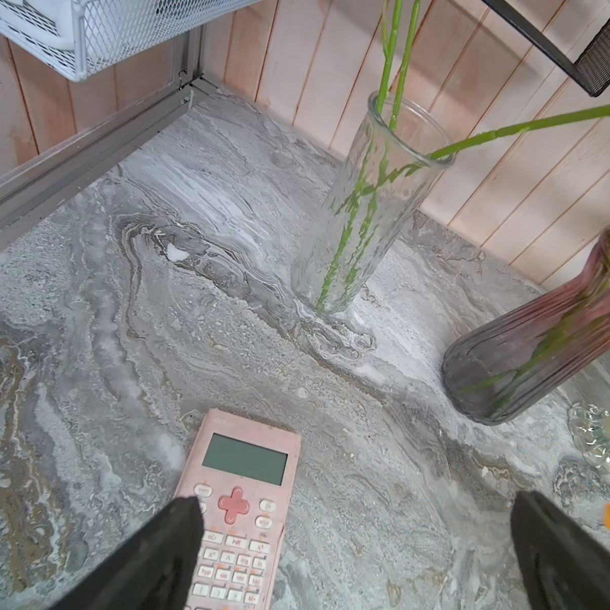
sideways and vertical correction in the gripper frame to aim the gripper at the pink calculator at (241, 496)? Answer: 8.2 cm left and 13.1 cm down
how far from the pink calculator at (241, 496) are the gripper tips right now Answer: approx 18.4 cm
